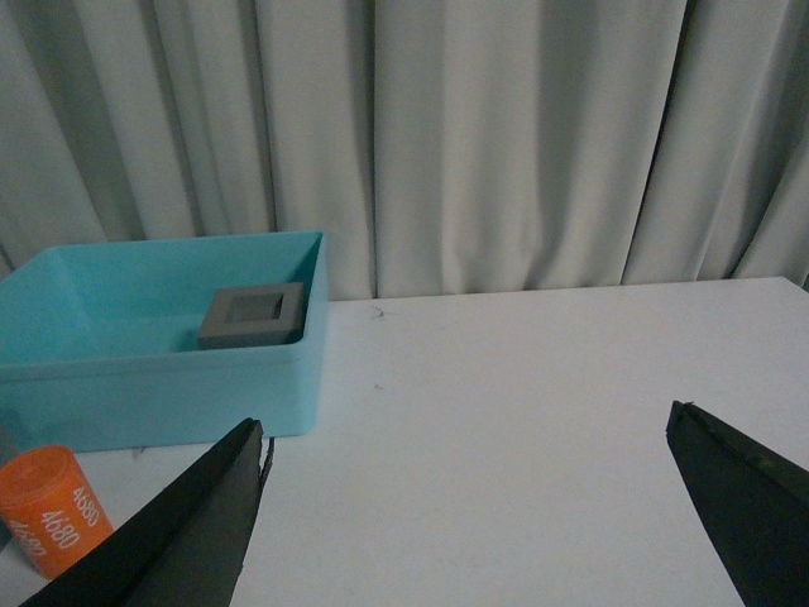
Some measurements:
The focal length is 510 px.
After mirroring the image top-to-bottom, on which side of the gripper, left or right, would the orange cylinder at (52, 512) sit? left
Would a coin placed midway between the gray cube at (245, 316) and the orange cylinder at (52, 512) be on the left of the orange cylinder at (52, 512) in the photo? no
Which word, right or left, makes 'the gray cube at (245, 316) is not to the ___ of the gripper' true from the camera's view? right
